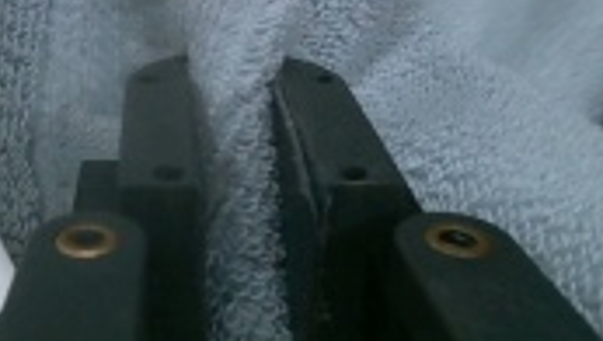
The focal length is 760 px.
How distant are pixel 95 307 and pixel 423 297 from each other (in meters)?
0.028

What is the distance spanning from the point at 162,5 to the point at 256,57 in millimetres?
17

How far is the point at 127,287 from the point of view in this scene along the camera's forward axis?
6.5 centimetres

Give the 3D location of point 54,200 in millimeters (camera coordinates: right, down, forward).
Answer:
(-39, 5, 117)

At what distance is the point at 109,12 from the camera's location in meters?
0.114

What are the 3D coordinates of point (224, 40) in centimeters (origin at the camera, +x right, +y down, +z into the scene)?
(-1.1, -1.9, 11.0)

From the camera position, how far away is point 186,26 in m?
0.111

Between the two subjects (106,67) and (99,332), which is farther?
(106,67)

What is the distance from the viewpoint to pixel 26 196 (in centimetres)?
11.7

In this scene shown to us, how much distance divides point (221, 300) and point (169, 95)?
26 mm

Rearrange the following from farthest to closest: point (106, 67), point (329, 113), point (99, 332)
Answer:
point (106, 67)
point (329, 113)
point (99, 332)

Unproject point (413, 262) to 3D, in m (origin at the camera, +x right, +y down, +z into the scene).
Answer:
(0.010, 0.008, 0.072)

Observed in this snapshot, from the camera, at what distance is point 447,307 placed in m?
0.067

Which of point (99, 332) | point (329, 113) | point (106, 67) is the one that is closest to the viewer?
point (99, 332)

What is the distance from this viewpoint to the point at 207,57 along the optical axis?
0.109 meters

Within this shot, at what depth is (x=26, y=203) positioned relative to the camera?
118 millimetres

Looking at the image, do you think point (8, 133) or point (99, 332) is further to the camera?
point (8, 133)

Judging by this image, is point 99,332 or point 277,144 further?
point 277,144

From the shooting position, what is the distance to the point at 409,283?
7.2 cm

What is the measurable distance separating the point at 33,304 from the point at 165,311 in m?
0.022

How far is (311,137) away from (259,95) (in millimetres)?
19

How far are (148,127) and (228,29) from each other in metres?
0.028

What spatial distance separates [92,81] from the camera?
114 millimetres
